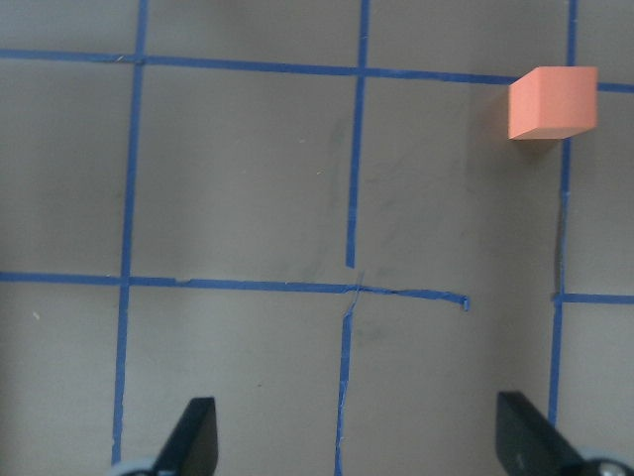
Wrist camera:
the orange block left or right of hand ... right
Image vertical correction to aim the gripper at the orange block ... up
the orange block approach depth from the fingertips ... 314 mm
